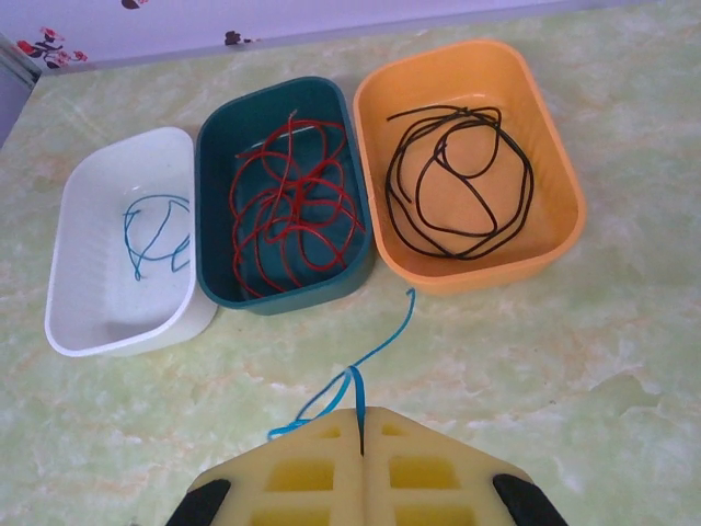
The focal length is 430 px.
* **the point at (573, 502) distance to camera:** 30 centimeters
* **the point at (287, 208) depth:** 46 centimeters
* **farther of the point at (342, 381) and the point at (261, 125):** The point at (261, 125)
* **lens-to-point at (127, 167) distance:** 51 centimeters
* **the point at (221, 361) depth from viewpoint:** 42 centimeters
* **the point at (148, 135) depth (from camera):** 48 centimeters
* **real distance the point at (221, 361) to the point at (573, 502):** 32 centimeters
